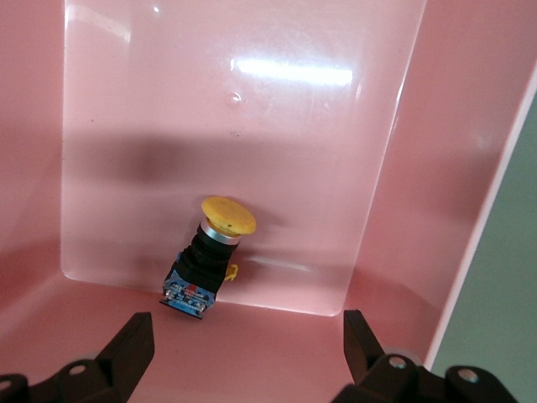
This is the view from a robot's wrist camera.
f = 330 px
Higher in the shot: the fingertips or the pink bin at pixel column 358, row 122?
The pink bin at pixel column 358, row 122.

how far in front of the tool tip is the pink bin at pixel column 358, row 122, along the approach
7.0 centimetres.

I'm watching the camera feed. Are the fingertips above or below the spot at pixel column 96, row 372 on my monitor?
Above.

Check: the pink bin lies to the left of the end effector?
No.

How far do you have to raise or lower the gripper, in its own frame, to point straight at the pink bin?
Up by 10.7 centimetres.

